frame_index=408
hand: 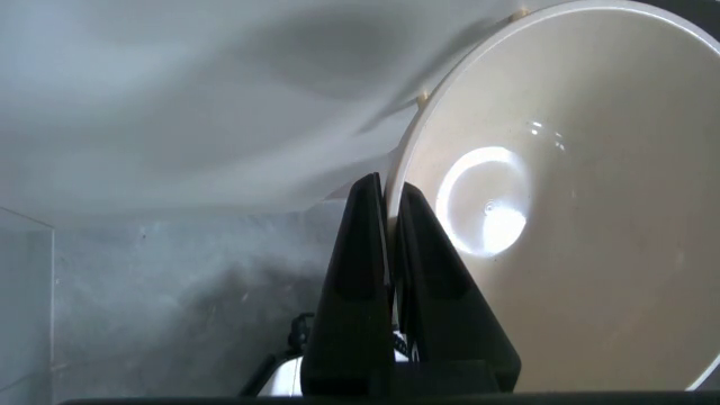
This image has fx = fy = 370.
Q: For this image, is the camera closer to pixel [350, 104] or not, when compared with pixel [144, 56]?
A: No.
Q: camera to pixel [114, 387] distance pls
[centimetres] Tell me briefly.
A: 64.3 cm.
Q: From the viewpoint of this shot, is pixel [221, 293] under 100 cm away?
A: Yes.
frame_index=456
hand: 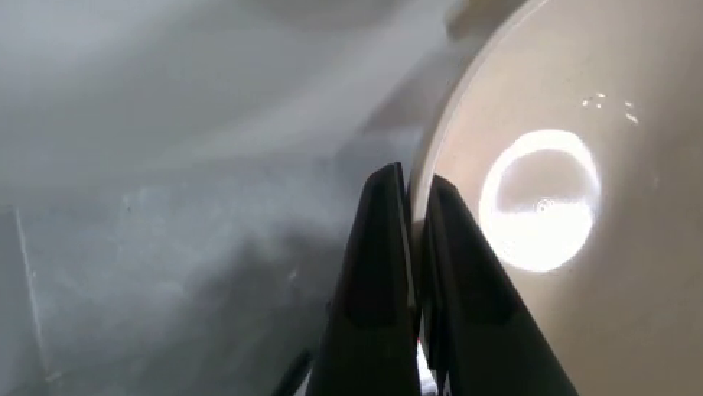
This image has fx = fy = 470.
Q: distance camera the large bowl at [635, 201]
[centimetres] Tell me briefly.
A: Approximately 17.0 cm.
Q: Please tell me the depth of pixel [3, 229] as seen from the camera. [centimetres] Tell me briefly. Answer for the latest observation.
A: About 62.7 cm.
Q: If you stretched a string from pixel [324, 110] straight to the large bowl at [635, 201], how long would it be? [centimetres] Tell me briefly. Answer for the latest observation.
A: Around 31.4 cm, point to point.
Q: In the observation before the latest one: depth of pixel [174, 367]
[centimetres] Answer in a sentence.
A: The depth is 68.7 cm.
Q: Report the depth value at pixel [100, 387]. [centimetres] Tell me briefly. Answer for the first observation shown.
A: Close to 63.5 cm.
